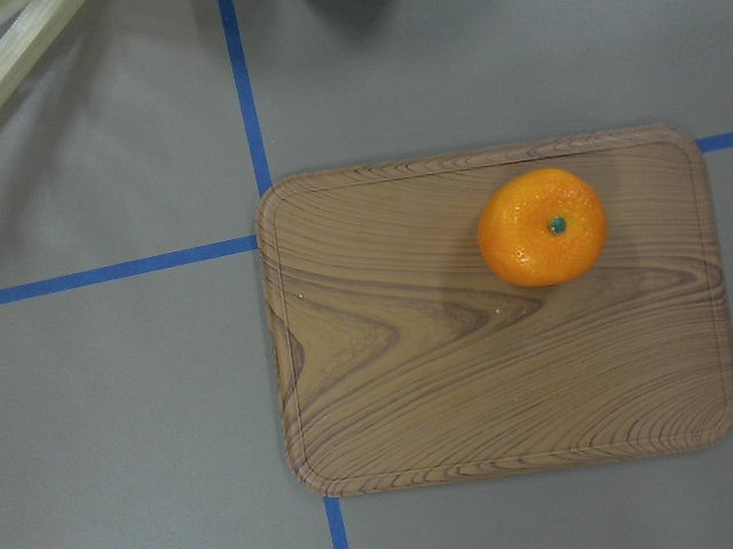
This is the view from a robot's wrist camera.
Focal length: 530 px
In this picture, how far from the camera is the orange at (542, 228)? Give it in mm. Format: JSON -> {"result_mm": 306}
Could you estimate how far the point at (151, 223) is from the camera? Give it in mm. Format: JSON -> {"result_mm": 370}
Find the depth of the point at (258, 294). Give it in mm. Format: JSON -> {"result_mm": 367}
please estimate depth for the point at (234, 383)
Give it in mm. Format: JSON -> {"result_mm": 365}
Estimate, in the real 3D scene, the distance from the point at (151, 223) to the orange at (542, 228). Give it in mm. Format: JSON -> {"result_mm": 258}
Could you estimate how far the point at (582, 28) is from the camera? Give it in mm. Format: JSON -> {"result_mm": 368}
What depth does the camera see the point at (265, 161) at? Give it in mm. Format: JSON -> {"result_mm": 370}
